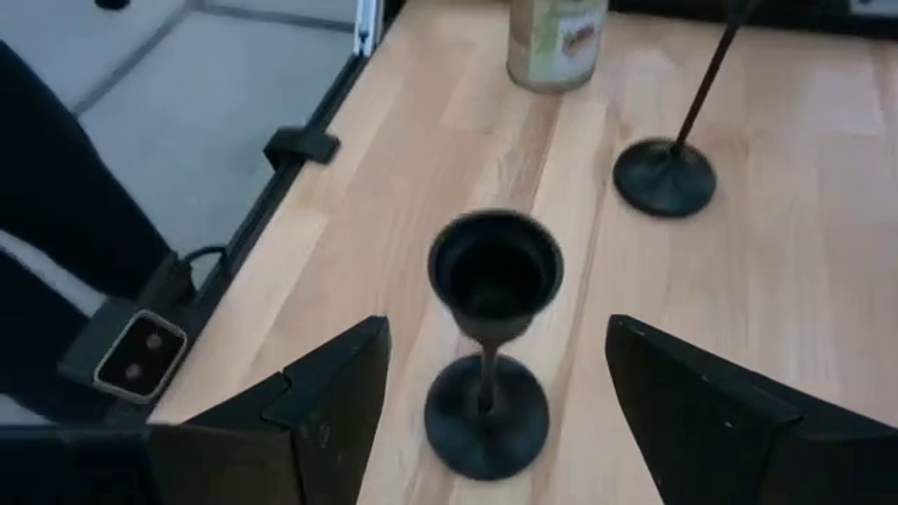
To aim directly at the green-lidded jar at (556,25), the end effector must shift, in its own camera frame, up.
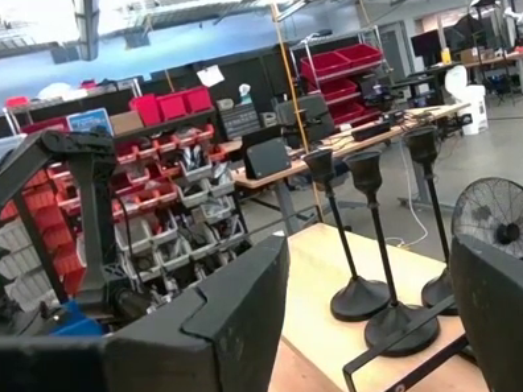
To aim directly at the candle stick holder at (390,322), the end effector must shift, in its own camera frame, down.
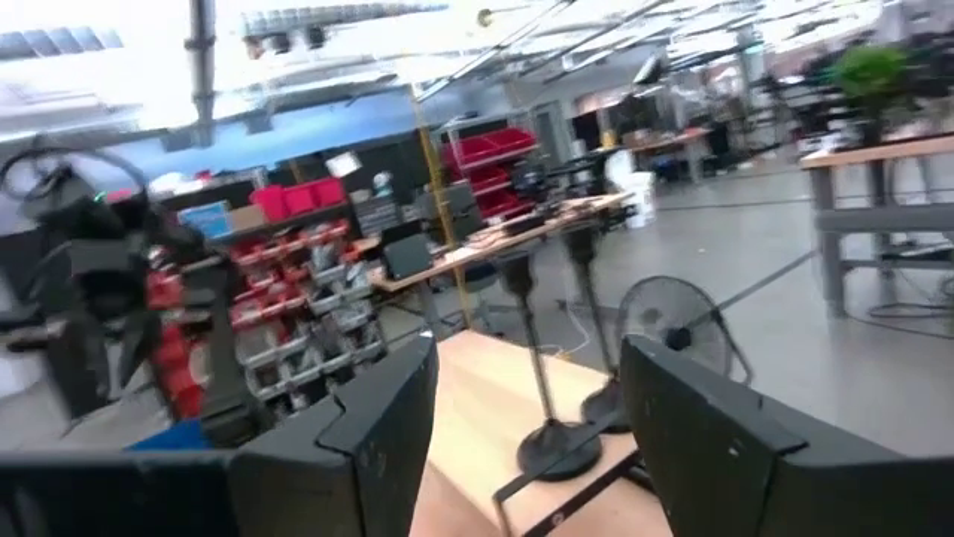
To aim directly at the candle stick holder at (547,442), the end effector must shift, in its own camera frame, down.
